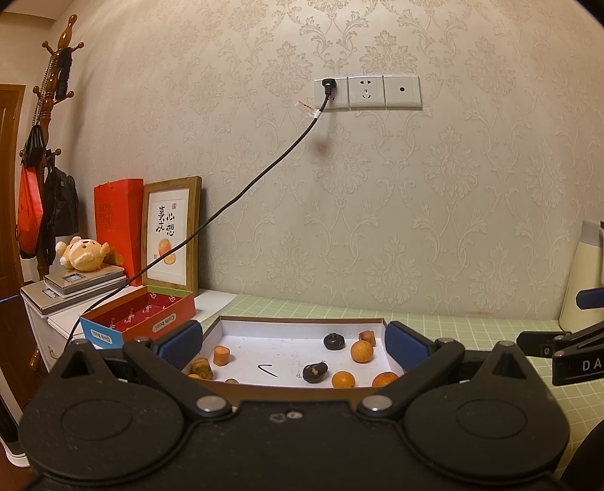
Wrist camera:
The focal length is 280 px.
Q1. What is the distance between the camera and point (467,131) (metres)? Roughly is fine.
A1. Estimated at 0.52 metres.

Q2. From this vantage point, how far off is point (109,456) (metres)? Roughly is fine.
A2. I'd estimate 0.04 metres.

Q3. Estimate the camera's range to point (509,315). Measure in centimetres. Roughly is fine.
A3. Depth: 57 centimetres.

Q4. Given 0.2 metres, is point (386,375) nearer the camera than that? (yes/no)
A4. no

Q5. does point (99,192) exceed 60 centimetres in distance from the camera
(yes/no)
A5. yes

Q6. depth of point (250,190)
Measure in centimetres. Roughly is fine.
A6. I'd say 75 centimetres.

